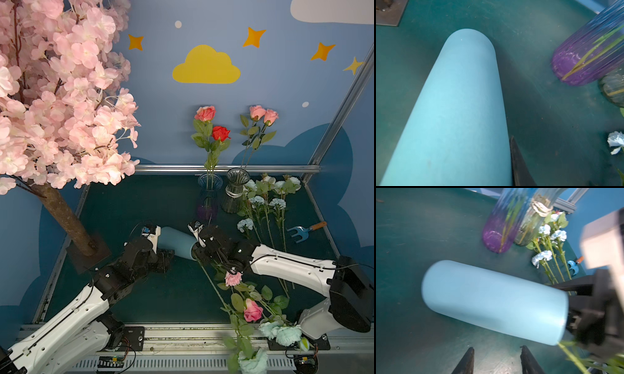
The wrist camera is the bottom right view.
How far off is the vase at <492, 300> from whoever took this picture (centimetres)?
13.1cm.

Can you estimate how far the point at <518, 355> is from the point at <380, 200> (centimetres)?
49.6cm.

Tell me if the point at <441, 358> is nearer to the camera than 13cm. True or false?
False.

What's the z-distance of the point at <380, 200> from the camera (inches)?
10.3in.

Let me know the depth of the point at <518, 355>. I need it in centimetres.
25.0cm.

